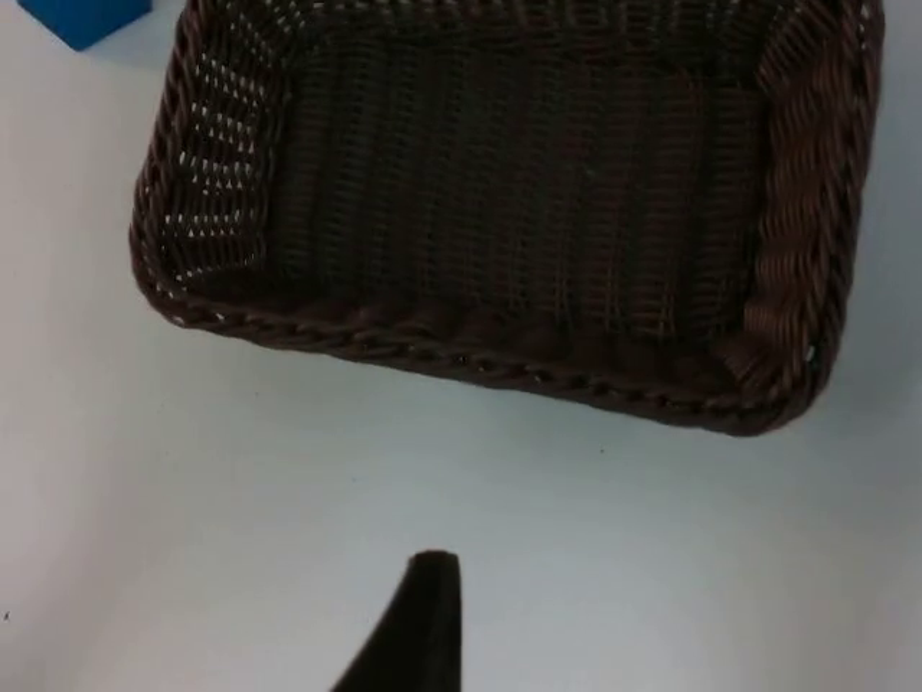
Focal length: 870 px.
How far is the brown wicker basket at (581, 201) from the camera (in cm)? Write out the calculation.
Real span ≈ 29.4 cm
Opposite edges: (157, 124), (855, 224)
Span in pixels = √((855 − 157)² + (224 − 124)²) = 705 px
Distance from the camera = focal length × real span ÷ span in pixels = 870 × 29.4 ÷ 705 = 36.3 cm
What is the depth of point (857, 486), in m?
0.373
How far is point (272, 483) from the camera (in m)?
0.424
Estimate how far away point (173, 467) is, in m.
0.436
